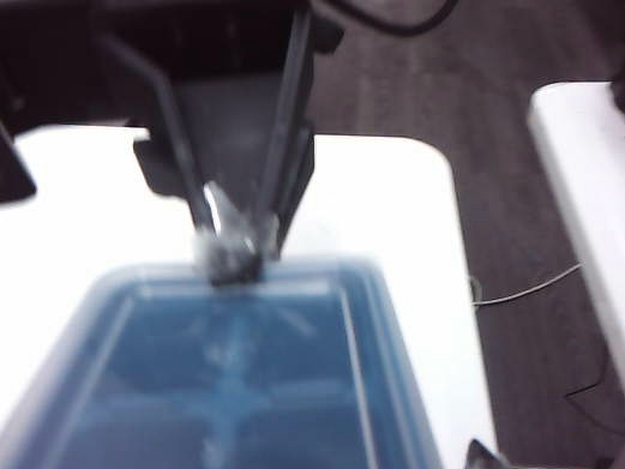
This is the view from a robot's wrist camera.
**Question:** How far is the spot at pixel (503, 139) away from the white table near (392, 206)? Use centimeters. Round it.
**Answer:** 158 cm

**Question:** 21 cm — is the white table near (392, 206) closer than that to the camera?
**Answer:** no

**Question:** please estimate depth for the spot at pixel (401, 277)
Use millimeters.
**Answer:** 443 mm

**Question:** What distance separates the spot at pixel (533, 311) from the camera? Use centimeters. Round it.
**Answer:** 144 cm

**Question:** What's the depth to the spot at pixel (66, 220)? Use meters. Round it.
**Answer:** 0.48 m

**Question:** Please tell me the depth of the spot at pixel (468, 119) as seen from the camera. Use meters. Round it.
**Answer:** 2.01 m

